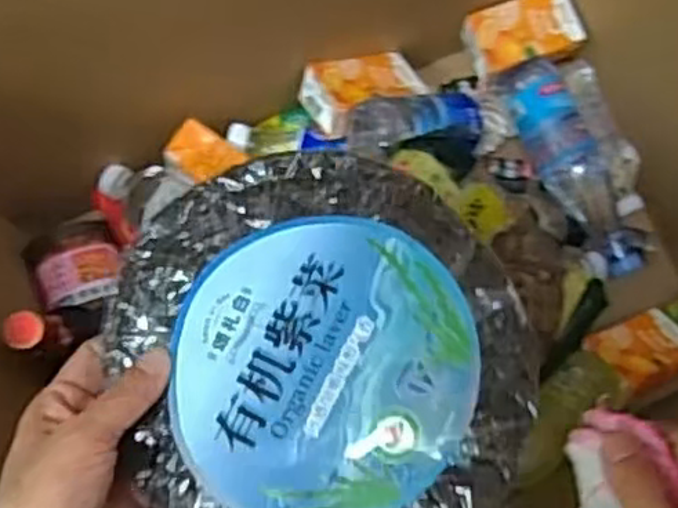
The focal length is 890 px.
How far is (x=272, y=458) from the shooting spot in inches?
15.60

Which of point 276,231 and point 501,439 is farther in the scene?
point 276,231

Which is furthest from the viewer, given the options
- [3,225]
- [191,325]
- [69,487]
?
[3,225]

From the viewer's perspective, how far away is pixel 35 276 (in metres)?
0.867

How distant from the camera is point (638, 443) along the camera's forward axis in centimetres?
38.0

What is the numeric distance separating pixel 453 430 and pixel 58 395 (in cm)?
18.6

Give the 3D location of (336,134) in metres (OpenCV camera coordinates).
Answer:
(-0.002, -0.112, 0.855)

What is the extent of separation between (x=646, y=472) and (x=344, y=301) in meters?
0.153

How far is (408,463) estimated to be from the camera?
386 millimetres

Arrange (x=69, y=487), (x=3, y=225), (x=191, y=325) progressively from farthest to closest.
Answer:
(x=3, y=225), (x=191, y=325), (x=69, y=487)

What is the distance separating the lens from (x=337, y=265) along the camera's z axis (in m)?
0.419

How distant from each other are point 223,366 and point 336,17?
2.099 ft

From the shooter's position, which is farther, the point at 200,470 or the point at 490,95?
the point at 490,95

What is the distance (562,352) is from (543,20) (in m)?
0.338

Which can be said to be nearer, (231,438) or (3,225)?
(231,438)

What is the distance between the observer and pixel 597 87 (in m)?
0.915

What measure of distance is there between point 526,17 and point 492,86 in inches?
3.01

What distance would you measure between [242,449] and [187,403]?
3.5 cm

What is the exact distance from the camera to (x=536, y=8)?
904mm

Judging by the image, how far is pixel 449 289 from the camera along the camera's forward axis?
408 millimetres

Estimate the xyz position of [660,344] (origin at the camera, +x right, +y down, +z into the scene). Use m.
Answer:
(0.313, 0.088, 0.841)

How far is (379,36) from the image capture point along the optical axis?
99.6 cm

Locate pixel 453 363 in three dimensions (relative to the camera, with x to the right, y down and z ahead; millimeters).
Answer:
(51, 49, 397)
